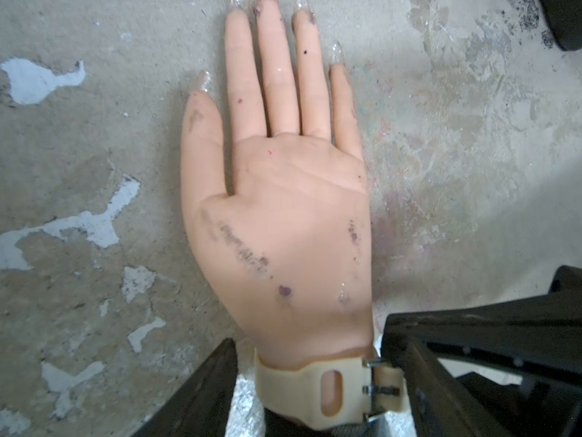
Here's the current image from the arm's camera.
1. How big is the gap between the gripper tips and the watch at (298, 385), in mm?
Approximately 14 mm.
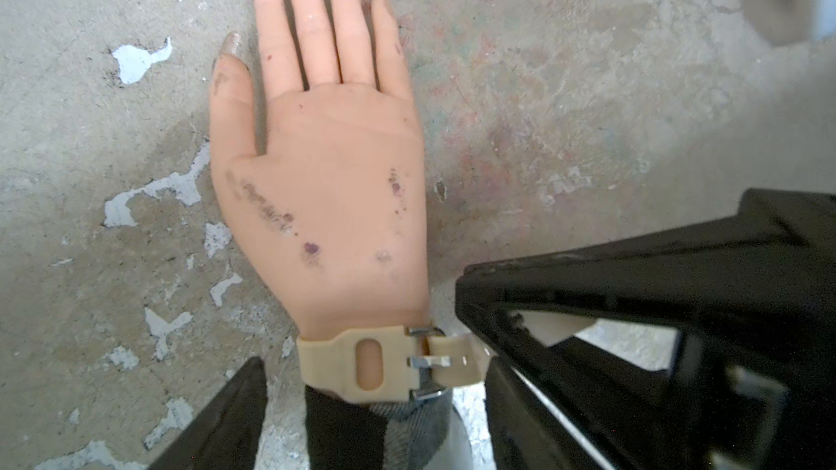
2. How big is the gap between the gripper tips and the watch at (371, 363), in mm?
Approximately 9 mm.
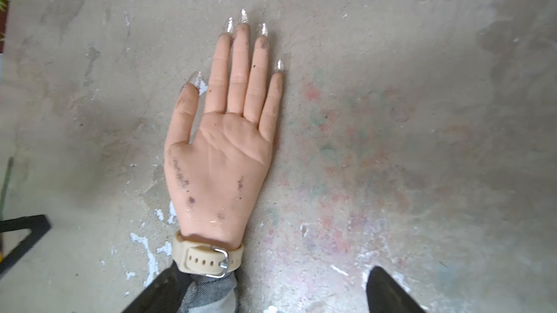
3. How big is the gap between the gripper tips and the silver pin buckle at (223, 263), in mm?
Approximately 90 mm.
